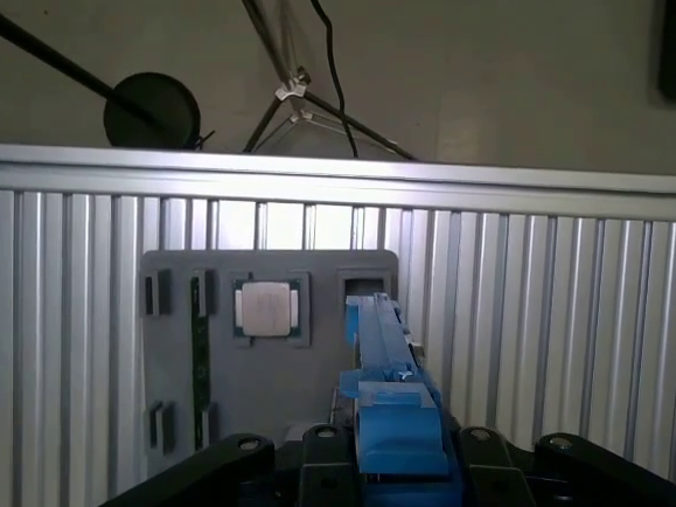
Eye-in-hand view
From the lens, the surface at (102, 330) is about 380 mm away.
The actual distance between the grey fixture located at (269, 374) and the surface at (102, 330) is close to 142 mm.
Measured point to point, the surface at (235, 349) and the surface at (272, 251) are 85 mm apart.
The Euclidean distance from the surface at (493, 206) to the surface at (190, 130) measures 975 mm.
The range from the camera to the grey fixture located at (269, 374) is 373 mm.
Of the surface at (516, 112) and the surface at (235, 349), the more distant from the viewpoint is the surface at (516, 112).
